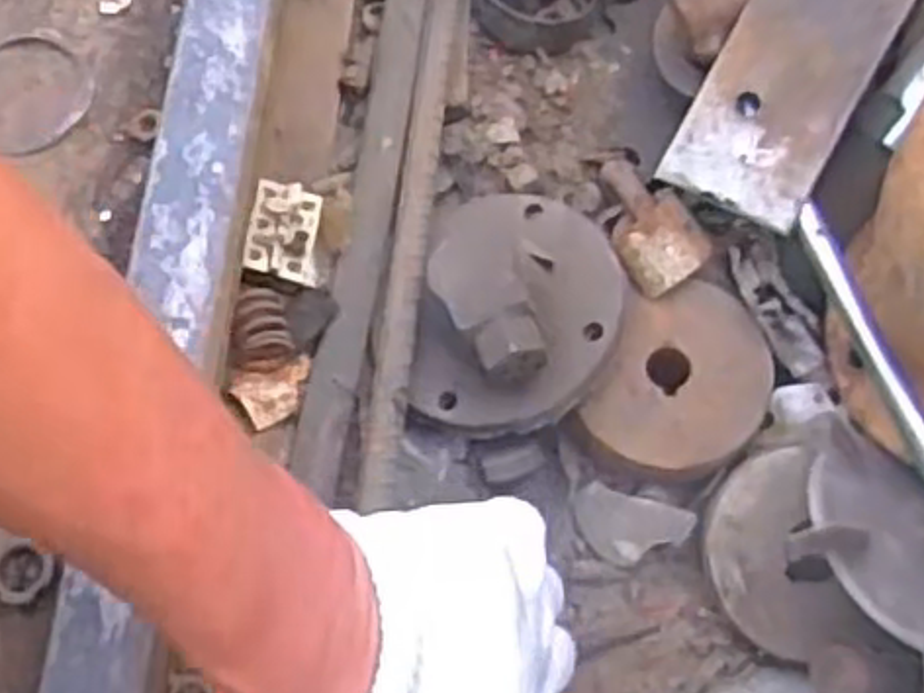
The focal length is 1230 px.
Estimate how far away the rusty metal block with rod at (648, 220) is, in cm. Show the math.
Edges: (601, 163), (690, 279)
Real span ~ 6.3 cm
Span in the image = sqrt((690 - 601)**2 + (279 - 163)**2) = 146 px
Distance = focal length * real span / span in the image = 1230 * 6.3 / 146 = 53.1 cm
